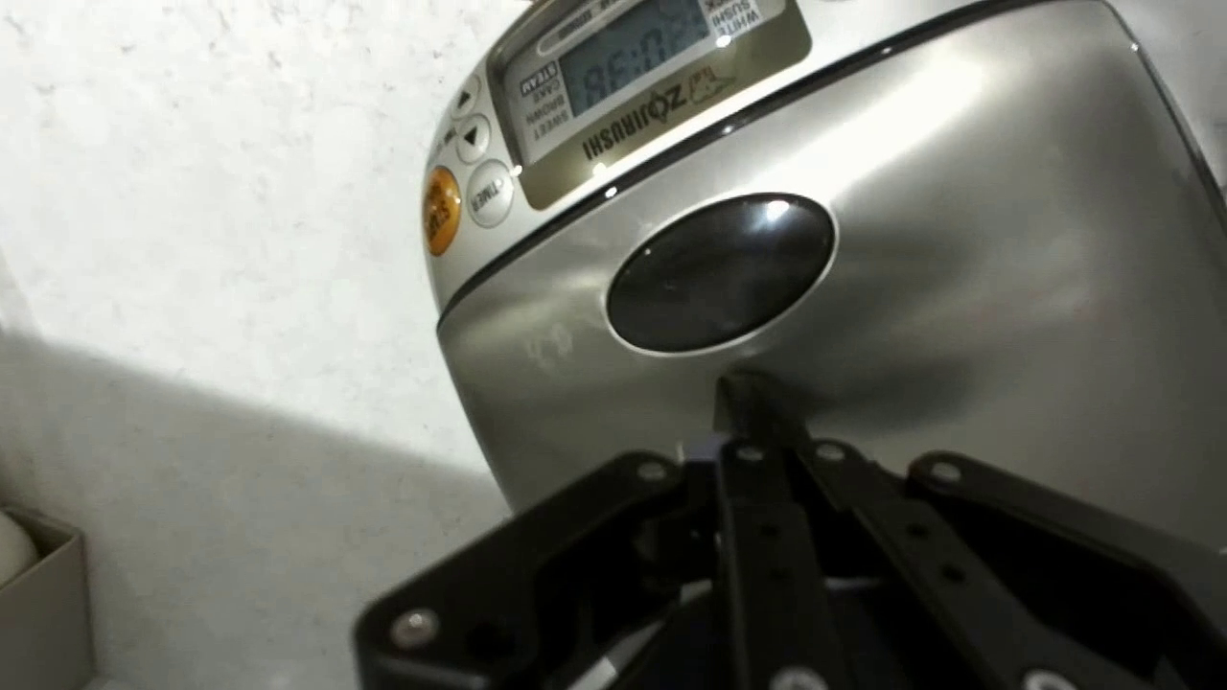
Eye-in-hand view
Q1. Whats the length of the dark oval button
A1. 6.1cm

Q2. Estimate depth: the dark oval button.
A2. 17.5cm

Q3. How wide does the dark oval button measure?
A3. 3.3cm

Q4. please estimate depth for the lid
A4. 16.1cm

